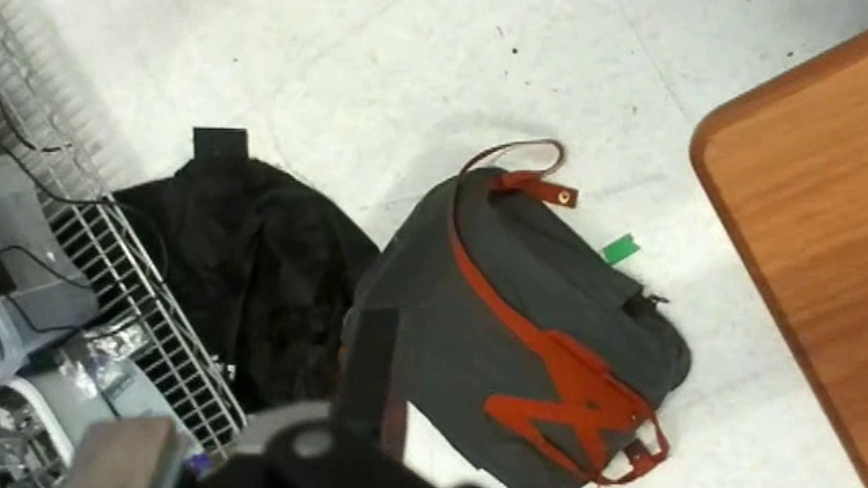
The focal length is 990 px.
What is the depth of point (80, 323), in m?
1.253
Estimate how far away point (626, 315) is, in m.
1.162
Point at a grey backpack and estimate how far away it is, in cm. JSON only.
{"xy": [501, 328], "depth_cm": 114.8}
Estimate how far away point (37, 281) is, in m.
1.215
